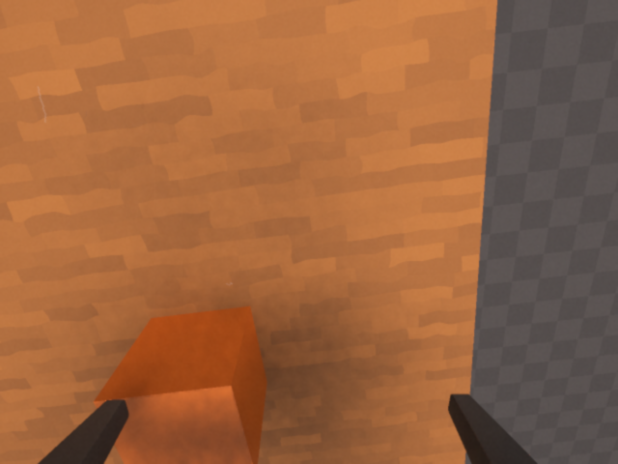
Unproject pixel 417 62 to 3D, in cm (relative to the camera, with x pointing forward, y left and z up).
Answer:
(13.7, -4.6, 7.2)

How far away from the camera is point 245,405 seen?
145 millimetres

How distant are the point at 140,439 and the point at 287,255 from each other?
0.101 m

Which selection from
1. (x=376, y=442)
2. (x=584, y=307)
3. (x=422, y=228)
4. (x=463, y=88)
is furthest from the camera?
(x=376, y=442)

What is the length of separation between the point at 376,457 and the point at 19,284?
0.244 m

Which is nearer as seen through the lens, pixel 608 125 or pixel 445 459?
pixel 608 125

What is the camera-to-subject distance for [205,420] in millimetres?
133

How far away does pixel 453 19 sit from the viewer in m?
0.132

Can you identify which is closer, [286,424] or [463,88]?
[463,88]

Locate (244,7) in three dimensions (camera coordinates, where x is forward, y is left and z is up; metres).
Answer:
(0.128, 0.025, 0.089)

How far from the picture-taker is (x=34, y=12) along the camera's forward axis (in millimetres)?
127

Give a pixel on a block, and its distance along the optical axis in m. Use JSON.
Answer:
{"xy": [191, 391], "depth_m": 0.128}

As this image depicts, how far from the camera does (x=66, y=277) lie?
0.169m

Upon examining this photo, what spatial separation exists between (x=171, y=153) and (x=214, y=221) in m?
0.037

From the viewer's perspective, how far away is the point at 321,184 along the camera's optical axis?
155 mm

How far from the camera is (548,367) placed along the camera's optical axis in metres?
0.202

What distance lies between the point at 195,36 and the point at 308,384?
0.192 metres

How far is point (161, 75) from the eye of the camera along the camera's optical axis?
136mm
